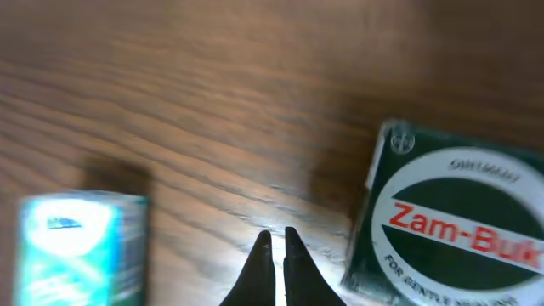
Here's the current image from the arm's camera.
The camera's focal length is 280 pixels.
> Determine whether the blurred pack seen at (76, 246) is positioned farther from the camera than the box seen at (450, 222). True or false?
True.
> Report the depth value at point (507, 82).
0.108m.
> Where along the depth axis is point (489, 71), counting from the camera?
0.110m.
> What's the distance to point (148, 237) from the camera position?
0.154m.
